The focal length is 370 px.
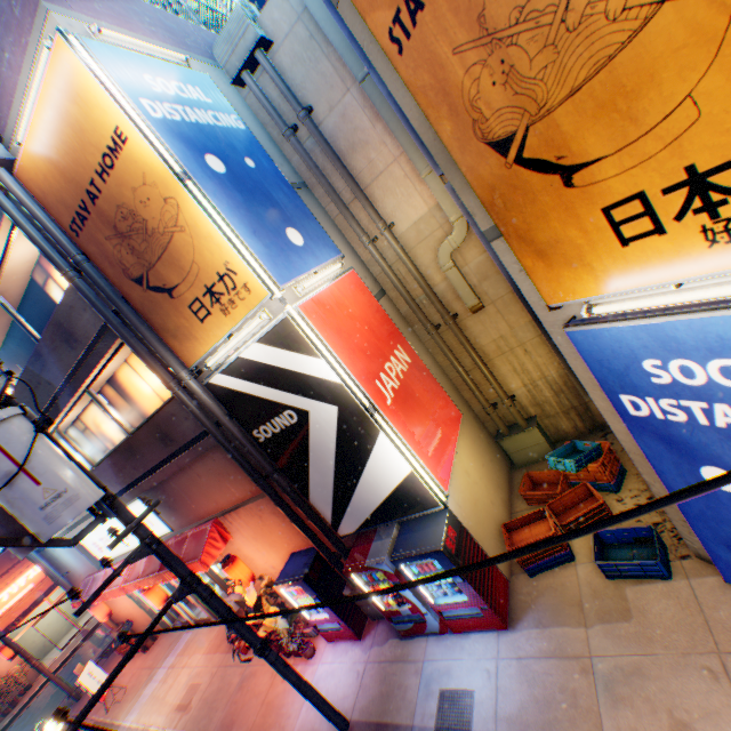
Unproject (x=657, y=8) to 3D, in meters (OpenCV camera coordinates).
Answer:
(1.58, -1.93, 1.98)

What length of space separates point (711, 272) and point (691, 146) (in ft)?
2.97

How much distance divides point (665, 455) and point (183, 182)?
7.20 m

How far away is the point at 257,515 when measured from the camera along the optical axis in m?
8.93

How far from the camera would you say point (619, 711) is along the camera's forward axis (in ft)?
15.3

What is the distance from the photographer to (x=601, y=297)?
348 centimetres

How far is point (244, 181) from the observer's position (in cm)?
648

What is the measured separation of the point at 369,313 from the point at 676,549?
257 inches

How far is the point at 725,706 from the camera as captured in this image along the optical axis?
4152mm

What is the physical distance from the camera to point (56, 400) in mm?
9555

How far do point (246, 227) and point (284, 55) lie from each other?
4.33 meters

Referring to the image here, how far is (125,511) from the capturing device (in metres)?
5.76

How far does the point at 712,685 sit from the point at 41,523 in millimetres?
8297

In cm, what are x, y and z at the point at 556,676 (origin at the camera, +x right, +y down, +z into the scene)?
(282, 458, 538)

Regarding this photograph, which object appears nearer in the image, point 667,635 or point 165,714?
point 667,635

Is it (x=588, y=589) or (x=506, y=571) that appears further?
(x=506, y=571)

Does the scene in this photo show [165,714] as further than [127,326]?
Yes

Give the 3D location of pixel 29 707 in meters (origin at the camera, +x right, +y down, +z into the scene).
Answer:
(-17.13, 17.42, 18.61)

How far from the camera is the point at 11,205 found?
6500 mm

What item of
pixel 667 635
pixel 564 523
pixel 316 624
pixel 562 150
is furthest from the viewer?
pixel 316 624

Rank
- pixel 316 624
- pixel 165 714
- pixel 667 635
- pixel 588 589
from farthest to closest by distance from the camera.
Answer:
pixel 165 714 > pixel 316 624 > pixel 588 589 > pixel 667 635

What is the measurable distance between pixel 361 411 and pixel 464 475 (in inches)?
121

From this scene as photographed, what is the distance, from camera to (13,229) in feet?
24.3
